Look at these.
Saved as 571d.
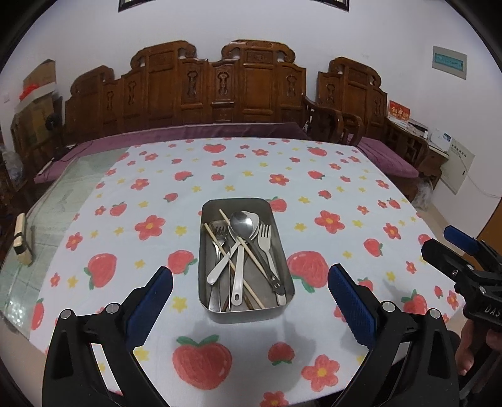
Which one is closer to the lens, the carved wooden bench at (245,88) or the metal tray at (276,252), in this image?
metal tray
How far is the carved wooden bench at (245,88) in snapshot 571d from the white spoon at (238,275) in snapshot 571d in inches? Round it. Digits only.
51
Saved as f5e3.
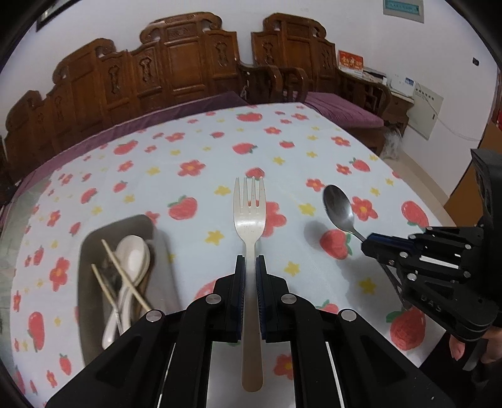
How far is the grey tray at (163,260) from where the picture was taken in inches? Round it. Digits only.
9
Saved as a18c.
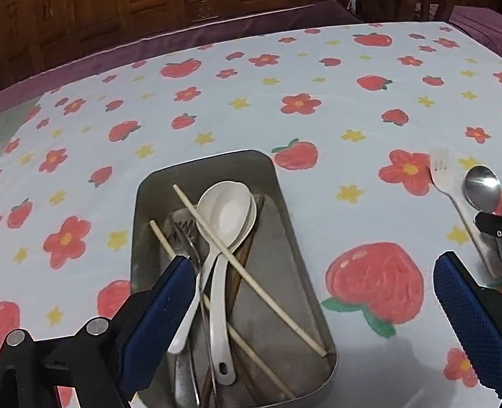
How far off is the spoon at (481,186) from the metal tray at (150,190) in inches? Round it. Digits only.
12
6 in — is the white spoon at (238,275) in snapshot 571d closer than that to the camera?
No
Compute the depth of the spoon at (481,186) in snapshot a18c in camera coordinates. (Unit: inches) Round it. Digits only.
10
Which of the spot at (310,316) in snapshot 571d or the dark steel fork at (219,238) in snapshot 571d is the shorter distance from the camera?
spot at (310,316) in snapshot 571d
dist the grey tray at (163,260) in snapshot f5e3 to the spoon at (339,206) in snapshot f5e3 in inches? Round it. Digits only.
9
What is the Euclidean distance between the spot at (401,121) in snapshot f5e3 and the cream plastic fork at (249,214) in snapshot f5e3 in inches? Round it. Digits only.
70
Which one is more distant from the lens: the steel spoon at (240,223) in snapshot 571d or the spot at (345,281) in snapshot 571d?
steel spoon at (240,223) in snapshot 571d
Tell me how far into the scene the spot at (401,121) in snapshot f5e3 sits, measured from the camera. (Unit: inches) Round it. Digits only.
44
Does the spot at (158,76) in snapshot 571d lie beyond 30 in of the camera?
Yes
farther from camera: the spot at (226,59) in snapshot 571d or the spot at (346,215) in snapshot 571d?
spot at (226,59) in snapshot 571d
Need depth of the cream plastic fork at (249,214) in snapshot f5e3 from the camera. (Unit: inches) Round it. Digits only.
6
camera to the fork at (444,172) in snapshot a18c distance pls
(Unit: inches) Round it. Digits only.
12
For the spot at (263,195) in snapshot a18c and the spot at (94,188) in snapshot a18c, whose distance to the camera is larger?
spot at (94,188) in snapshot a18c
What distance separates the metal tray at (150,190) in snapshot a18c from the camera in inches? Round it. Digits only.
11
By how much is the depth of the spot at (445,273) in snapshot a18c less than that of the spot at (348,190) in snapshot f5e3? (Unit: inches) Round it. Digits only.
9
